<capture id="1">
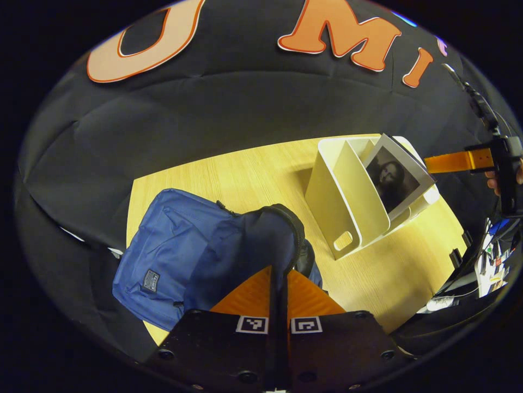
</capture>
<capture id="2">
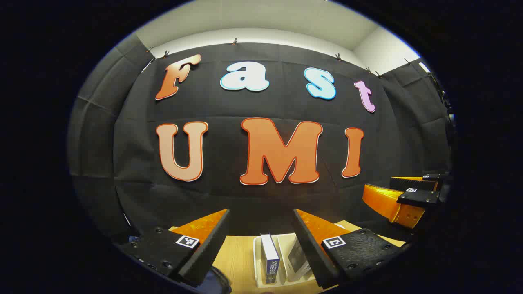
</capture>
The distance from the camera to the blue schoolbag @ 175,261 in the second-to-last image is 29 centimetres.
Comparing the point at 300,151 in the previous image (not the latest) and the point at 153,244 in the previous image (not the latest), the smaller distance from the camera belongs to the point at 153,244 in the previous image (not the latest).
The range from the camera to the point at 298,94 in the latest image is 58 centimetres.
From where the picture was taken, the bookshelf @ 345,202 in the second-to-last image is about 29 centimetres away.
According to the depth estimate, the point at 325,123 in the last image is 59 centimetres from the camera.
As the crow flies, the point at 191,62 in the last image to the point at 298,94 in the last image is 67 centimetres.
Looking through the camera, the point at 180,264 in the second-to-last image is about 29 centimetres away.
